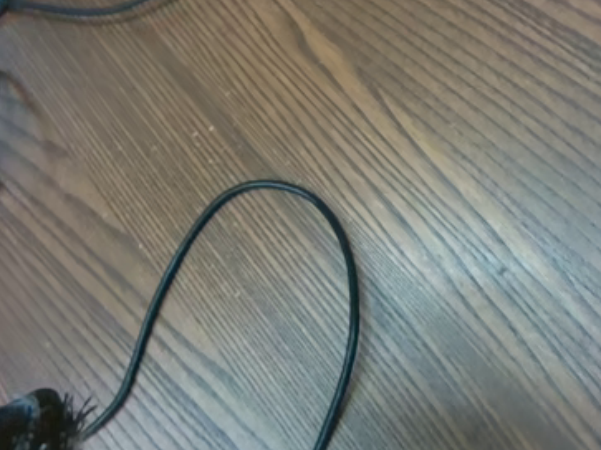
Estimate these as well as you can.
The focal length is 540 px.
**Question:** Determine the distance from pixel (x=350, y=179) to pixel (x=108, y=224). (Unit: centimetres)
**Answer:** I'd say 15.1 centimetres.

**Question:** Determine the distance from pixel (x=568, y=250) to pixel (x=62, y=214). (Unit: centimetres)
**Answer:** I'd say 29.4 centimetres.

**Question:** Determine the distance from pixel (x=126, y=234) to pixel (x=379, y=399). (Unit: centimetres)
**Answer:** I'd say 17.6 centimetres.

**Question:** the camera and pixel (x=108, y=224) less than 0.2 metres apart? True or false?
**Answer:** false

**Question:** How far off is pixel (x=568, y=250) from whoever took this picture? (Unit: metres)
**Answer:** I'd say 0.248 metres.

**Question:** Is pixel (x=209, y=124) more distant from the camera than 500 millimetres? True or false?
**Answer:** false

